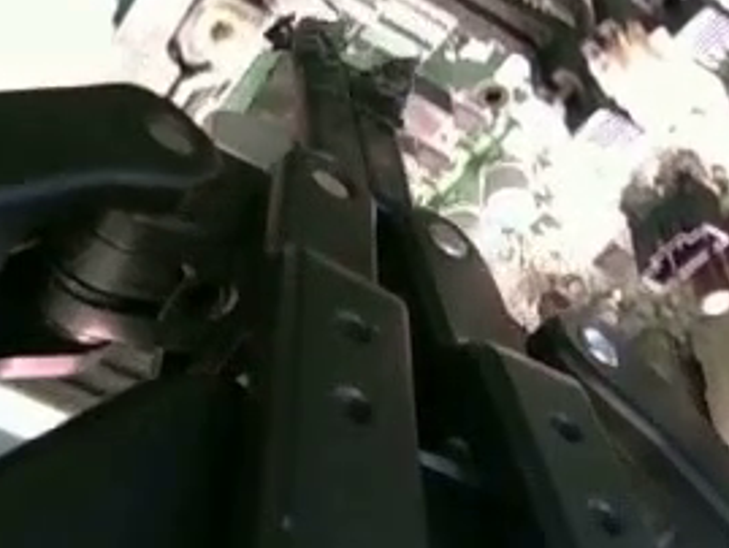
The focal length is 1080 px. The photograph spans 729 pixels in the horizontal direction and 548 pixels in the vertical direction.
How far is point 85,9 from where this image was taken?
157 millimetres

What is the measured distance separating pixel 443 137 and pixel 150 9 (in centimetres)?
5.3

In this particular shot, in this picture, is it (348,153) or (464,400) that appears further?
(348,153)

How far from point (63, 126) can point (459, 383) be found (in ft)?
0.146

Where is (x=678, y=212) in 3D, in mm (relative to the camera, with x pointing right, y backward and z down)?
(52, -188, -11)

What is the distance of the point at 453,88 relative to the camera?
0.576 ft

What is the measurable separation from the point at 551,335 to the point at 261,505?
5.8 centimetres

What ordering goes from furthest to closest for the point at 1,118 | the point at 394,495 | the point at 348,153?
the point at 348,153 > the point at 1,118 > the point at 394,495

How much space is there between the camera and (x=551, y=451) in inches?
3.55

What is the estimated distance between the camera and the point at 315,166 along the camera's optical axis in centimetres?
12.4

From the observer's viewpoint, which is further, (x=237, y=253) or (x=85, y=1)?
(x=85, y=1)

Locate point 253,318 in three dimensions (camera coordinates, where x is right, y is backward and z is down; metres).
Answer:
(-0.010, -0.094, 0.004)

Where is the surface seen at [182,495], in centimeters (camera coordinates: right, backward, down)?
(-1.3, -7.6, 1.5)

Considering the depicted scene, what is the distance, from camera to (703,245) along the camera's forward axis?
0.186 meters

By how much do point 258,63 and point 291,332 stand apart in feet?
0.292

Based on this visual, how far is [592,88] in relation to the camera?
15.6 cm

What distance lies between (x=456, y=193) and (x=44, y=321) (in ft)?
0.324

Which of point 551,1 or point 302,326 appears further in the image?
point 551,1

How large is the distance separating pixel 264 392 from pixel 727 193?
12.9 cm

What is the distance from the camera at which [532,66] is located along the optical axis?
0.534 feet

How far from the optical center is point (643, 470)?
0.110 meters

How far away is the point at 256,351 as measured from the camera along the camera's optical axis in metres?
0.088

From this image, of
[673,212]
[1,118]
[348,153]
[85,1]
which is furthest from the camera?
[673,212]
